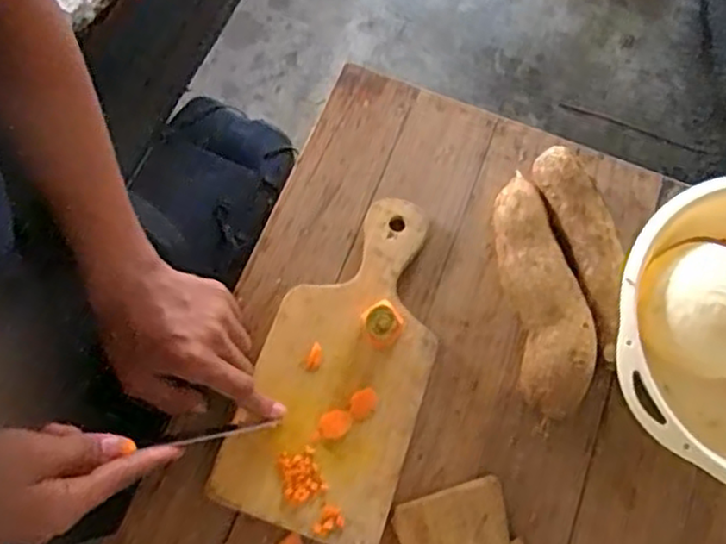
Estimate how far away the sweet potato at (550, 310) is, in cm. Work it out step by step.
Opposite edges: (519, 172), (565, 417)
True size ≈ 21.9 cm
Size in the image = √((565 - 519)² + (417 - 172)²) = 249 px
Focal length ≈ 690 px
Distance = focal length · true size / size in the image = 690 · 21.9 / 249 = 60.7 cm
